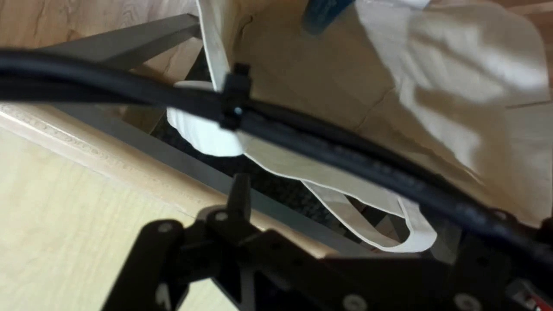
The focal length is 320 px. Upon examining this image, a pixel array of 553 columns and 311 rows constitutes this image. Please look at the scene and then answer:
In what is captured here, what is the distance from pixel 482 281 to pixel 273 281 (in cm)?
5.1

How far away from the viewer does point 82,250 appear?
33.3 centimetres

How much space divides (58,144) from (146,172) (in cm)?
7.6

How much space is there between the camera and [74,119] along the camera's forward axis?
0.912 feet

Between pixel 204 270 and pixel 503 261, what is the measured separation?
94 mm

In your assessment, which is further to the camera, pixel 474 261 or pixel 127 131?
pixel 127 131

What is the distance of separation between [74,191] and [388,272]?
1.004 ft

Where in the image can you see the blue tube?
(323,16)

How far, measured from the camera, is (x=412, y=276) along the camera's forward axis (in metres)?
0.089

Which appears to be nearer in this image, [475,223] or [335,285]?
[335,285]

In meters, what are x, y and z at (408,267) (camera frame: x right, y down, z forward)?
(0.038, 0.033, 0.093)

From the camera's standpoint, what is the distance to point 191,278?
114 mm

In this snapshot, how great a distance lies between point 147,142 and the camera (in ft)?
1.048

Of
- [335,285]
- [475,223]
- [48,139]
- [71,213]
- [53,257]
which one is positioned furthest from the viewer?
[53,257]

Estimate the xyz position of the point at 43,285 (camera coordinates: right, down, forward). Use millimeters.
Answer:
(-263, 145, 357)

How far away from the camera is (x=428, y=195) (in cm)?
9.9

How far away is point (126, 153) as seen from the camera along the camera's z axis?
29.3 centimetres

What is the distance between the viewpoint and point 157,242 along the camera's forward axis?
9.9 cm
